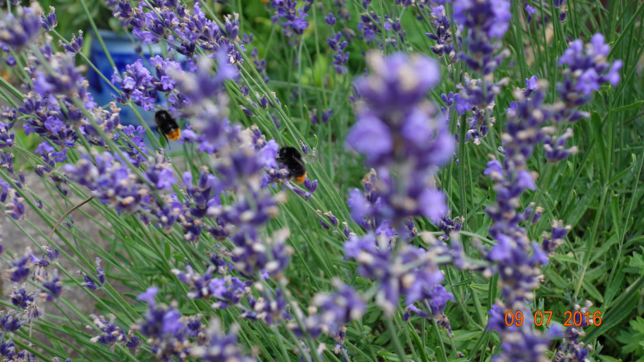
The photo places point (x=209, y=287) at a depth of 24.1 centimeters.
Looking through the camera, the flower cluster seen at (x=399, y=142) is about 17.2 centimeters away.
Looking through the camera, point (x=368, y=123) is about 16.8 centimeters away.
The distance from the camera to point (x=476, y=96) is 24.5 centimeters.
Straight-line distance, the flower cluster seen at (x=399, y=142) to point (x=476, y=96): 8.5 centimeters.
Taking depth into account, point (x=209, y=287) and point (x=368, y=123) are 10.5 centimeters apart.
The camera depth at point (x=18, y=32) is 22.4 centimeters.
